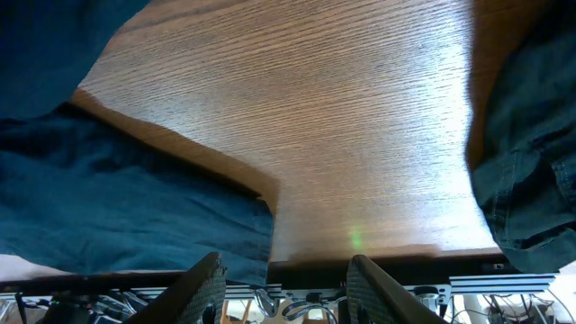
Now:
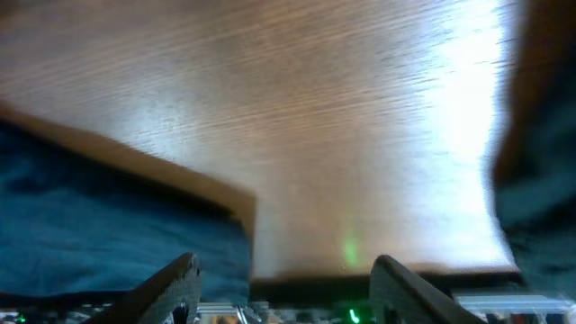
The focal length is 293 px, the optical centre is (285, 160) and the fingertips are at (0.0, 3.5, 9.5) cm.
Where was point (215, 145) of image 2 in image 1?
[248, 132]
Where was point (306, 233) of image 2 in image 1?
[318, 215]
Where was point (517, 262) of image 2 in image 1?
[498, 244]
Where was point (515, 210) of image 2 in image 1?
[485, 188]
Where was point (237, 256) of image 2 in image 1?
[259, 237]
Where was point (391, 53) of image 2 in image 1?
[383, 62]
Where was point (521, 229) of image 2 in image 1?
[494, 206]
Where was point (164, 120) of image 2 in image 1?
[211, 112]
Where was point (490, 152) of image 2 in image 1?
[462, 138]
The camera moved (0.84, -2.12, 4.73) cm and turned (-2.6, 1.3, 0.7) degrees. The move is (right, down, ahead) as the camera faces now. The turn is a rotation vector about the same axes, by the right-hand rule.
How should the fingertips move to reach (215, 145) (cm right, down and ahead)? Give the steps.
Same point in image 1: (248, 132)
Lens distortion: small
With the camera's turn undone = (248, 132) rotated by (2.6, -1.3, -0.7) degrees = (241, 119)
Shift in x = 241 - 215 = 26 px
Pixels from centre = 241 - 285 = -44 px
Depth = (focal length * move right - pixels from centre * move ahead) / shift = (293 * 0.84 - (-44) * 4.73) / 26 = (246.12 - (-208.12)) / 26 = 454.24 / 26 = 17.5 cm
Right of the camera = (x - centre x) * depth / focal length = (215 - 285) * 17.5 / 293 = -4.2 cm
Down from the camera = (y - centre y) * depth / focal length = (145 - 160) * 17.5 / 293 = -0.9 cm
From the fingertips = (right, down, depth) - fingertips = (-4.2, -0.9, 17.5) - (0.0, 3.5, 9.5) = (-4.2, -4.4, 8.0) cm
Between the fingers? no
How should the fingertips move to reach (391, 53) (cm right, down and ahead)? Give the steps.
Same point in image 1: (383, 62)
Lens distortion: small
With the camera's turn undone = (383, 62) rotated by (2.6, -1.3, -0.7) degrees = (376, 47)
Shift in x = 376 - 391 = -15 px
Pixels from centre = 376 - 285 = 91 px
Depth = (focal length * move right - pixels from centre * move ahead) / shift = (293 * 0.84 - 91 * 4.73) / (-15) = (246.12 - 430.43) / (-15) = -184.31 / (-15) = 12.3 cm
Right of the camera = (x - centre x) * depth / focal length = (391 - 285) * 12.3 / 293 = 4.4 cm
Down from the camera = (y - centre y) * depth / focal length = (53 - 160) * 12.3 / 293 = -4.5 cm
From the fingertips = (right, down, depth) - fingertips = (4.4, -4.5, 12.3) - (0.0, 3.5, 9.5) = (4.4, -8.0, 2.8) cm
Between the fingers? no
